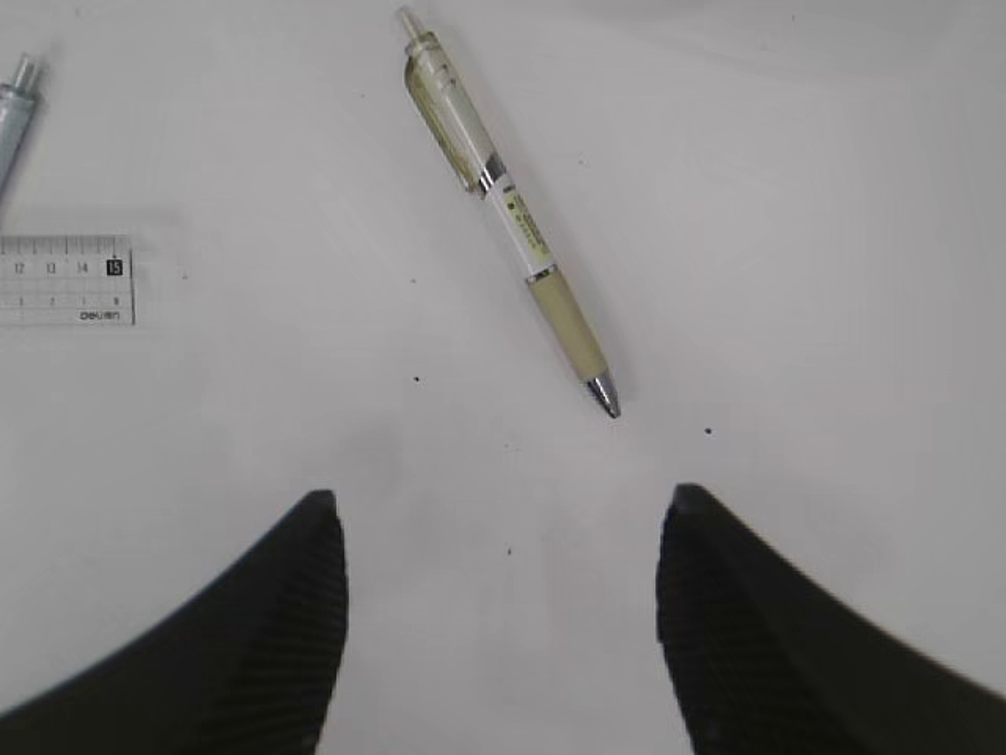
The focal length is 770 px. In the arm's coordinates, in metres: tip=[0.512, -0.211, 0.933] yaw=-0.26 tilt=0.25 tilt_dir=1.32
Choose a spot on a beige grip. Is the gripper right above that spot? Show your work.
Beige grip: pixel (554, 294)
Where the gripper would land: (493, 349)
Error right in the image ≈ 0.021 m
Error up in the image ≈ 0.020 m
Image right, in the arm's axes = (cos(yaw), sin(yaw)) = (cos(-0.26), sin(-0.26)) = (0.966, -0.257)
Image up, in the arm's axes = (-sin(yaw), cos(yaw)) = (0.257, 0.966)
Move = error right · image right + error up · image up = 0.021 · (0.966, -0.257) + 0.020 · (0.257, 0.966) = (0.025, 0.014) m
New position = tip + move = (0.512, -0.211) + (0.025, 0.014) = (0.537, -0.197) m
Length of the move = √(0.025² + 0.014²) = 0.029 m
Lined up (within 0.02 m)? 0.029 ≥ 0.02, so no
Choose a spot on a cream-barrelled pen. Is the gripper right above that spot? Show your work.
Cream-barrelled pen: pixel (437, 93)
Where the gripper would land: (493, 349)
Error right in the image ≈ -0.017 m
Error up in the image ≈ 0.082 m
Image right, in the arm's axes = (cos(yaw), sin(yaw)) = (cos(-0.26), sin(-0.26)) = (0.966, -0.257)
Image up, in the arm's axes = (-sin(yaw), cos(yaw)) = (0.257, 0.966)
Move = error right · image right + error up · image up = -0.017 · (0.966, -0.257) + 0.082 · (0.257, 0.966) = (0.005, 0.084) m
New position = tip + move = (0.512, -0.211) + (0.005, 0.084) = (0.517, -0.127) m
Length of the move = √(0.005² + 0.084²) = 0.084 m
Lined up (within 0.02 m)? 0.084 ≥ 0.02, so no
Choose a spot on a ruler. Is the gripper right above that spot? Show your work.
Ruler: pixel (57, 279)
Where the gripper would land: (493, 349)
Error right in the image ≈ -0.142 m
Error up in the image ≈ 0.024 m
Image right, in the arm's axes = (cos(yaw), sin(yaw)) = (cos(-0.26), sin(-0.26)) = (0.966, -0.257)
Image up, in the arm's axes = (-sin(yaw), cos(yaw)) = (0.257, 0.966)
Move = error right · image right + error up · image up = -0.142 · (0.966, -0.257) + 0.024 · (0.257, 0.966) = (-0.131, 0.060) m
New position = tip + move = (0.512, -0.211) + (-0.131, 0.060) = (0.381, -0.151) m
Length of the move = √((-0.131)² + 0.060²) = 0.144 m
Lined up (within 0.02 m)? 0.144 ≥ 0.02, so no
